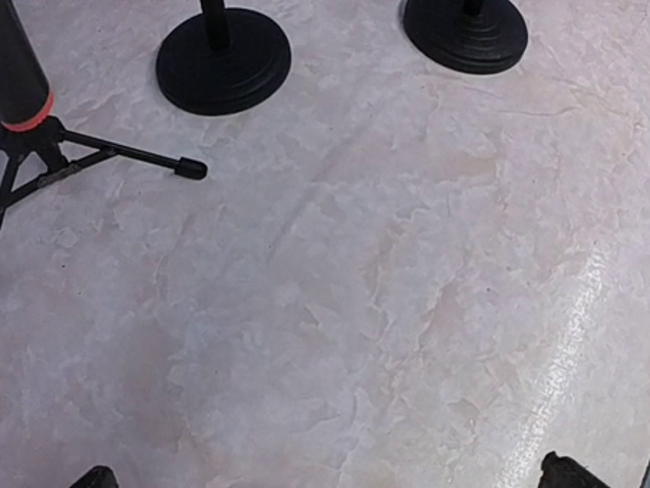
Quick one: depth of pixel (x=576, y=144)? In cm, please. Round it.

37 centimetres

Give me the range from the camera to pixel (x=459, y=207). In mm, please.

344 millimetres

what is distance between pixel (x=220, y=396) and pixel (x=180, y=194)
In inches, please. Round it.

6 inches

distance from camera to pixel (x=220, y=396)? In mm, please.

292 millimetres

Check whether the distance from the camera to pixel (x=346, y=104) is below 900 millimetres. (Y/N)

Y

